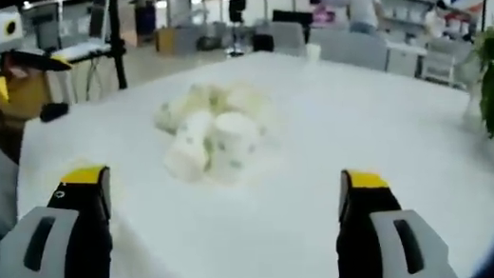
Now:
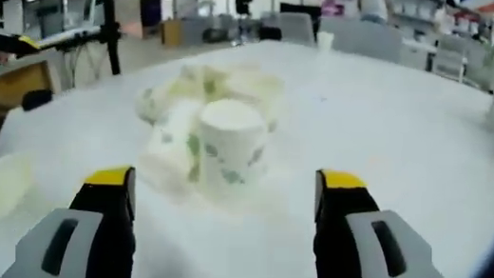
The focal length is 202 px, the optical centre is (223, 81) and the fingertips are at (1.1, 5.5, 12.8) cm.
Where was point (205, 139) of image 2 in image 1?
[218, 140]
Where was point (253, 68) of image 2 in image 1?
[248, 88]
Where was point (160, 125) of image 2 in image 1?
[182, 131]
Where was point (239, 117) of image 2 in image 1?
[241, 126]
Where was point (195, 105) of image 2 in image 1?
[206, 117]
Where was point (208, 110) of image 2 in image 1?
[219, 120]
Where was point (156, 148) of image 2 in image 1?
[182, 147]
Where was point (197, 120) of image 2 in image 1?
[209, 127]
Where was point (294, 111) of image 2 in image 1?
[282, 119]
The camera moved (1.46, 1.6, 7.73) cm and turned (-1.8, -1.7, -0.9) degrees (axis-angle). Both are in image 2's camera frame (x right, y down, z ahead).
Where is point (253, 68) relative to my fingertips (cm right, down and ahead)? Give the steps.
Same point in image 1: (248, 88)
Lens distortion: too large to triangulate
Depth by eye ≈ 28.4 cm
Right of the camera = (x − centre x) × depth / focal length = (253 − 223) × 28.4 / 202 = 4.2 cm
Down from the camera = (y − centre y) × depth / focal length = (68 − 81) × 28.4 / 202 = -1.8 cm
From the fingertips = (right, down, depth) − fingertips = (4.2, -1.8, 28.4) − (1.1, 5.5, 12.8) = (3.1, -7.3, 15.6) cm
Would closing now pinch that exact spot? no
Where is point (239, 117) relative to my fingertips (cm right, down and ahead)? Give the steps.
Same point in image 1: (241, 126)
Lens distortion: small
Without the rotation = (241, 126) rotated by (1.8, 1.7, 0.9) degrees = (246, 120)
Shift in x = 246 − 239 = 7 px, too small to triangulate
Depth by eye ≈ 15.6 cm
Right of the camera = (x − centre x) × depth / focal length = (239 − 223) × 15.6 / 202 = 1.2 cm
Down from the camera = (y − centre y) × depth / focal length = (117 − 81) × 15.6 / 202 = 2.8 cm
From the fingertips = (right, down, depth) − fingertips = (1.2, 2.8, 15.6) − (1.1, 5.5, 12.8) = (0.1, -2.7, 2.8) cm
Would closing now pinch that exact spot? no
